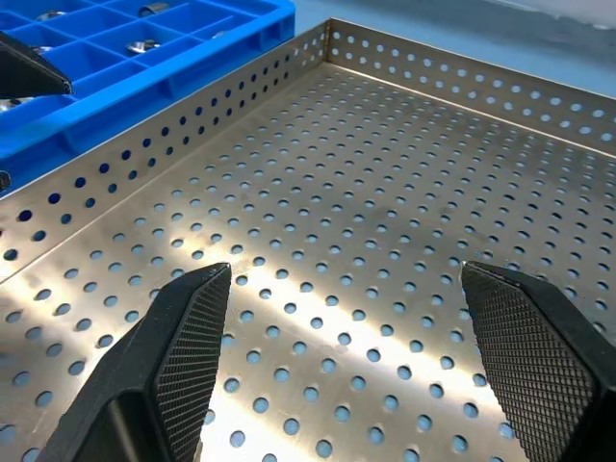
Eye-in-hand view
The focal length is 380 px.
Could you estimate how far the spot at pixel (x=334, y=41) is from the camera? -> 40.4 cm
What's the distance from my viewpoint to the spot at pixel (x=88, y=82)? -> 29.1 cm
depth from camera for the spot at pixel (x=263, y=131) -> 33.0 cm
